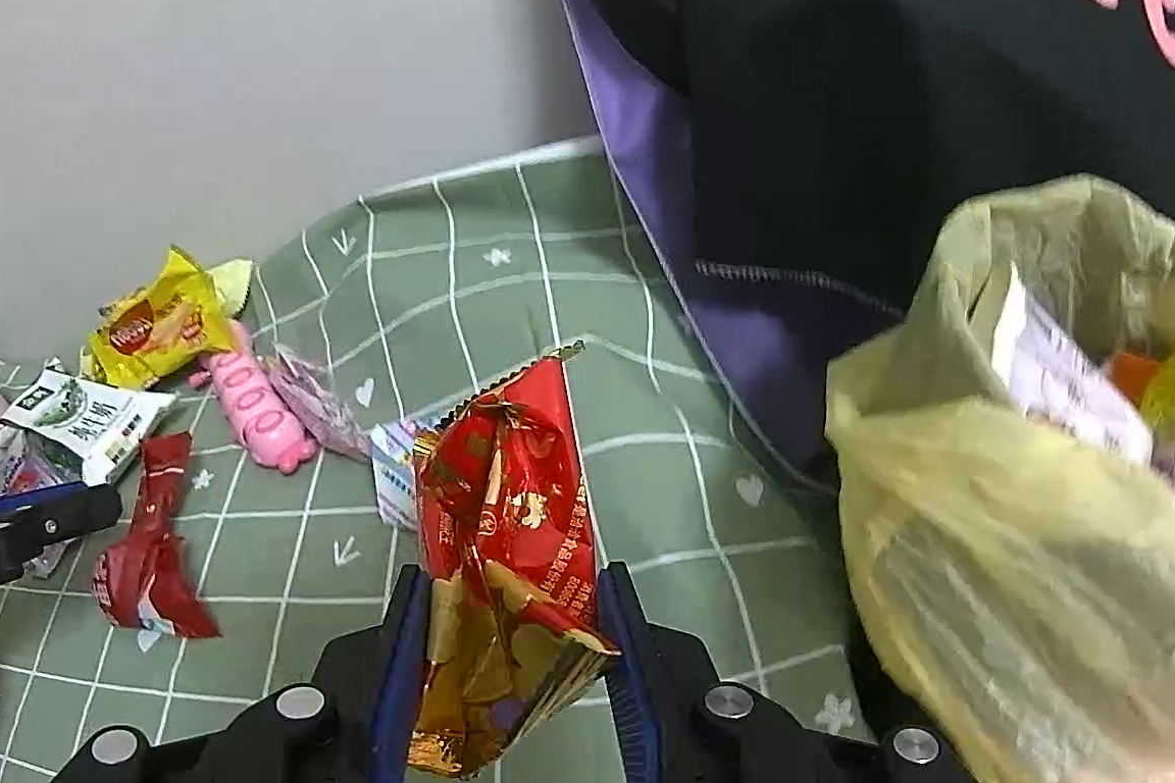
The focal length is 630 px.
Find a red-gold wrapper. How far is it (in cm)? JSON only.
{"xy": [514, 645], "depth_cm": 10.4}
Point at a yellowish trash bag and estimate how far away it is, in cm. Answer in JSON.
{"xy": [1035, 586], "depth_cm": 9.5}
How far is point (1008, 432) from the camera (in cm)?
10.8
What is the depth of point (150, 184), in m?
0.343
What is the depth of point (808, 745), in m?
0.065
